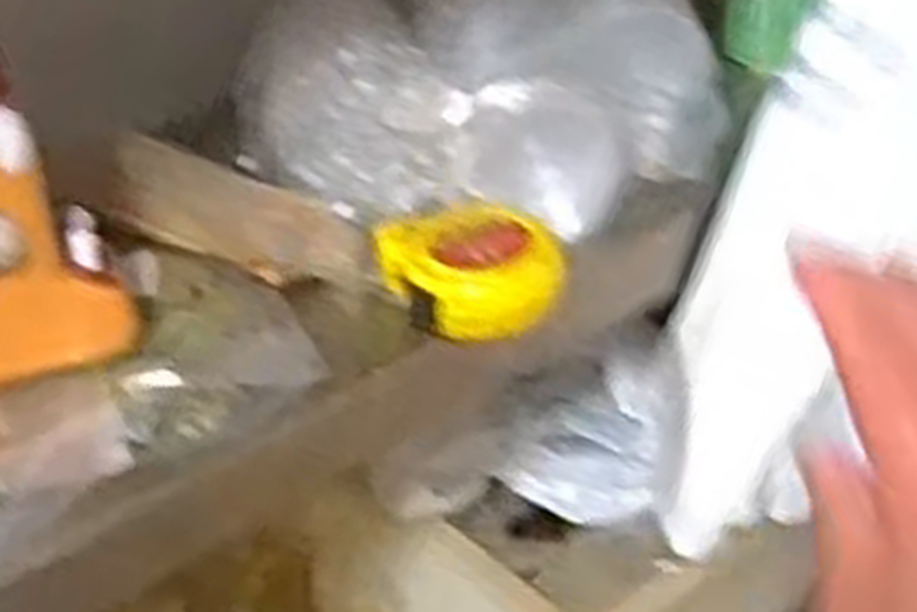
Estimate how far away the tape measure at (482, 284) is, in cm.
69.5
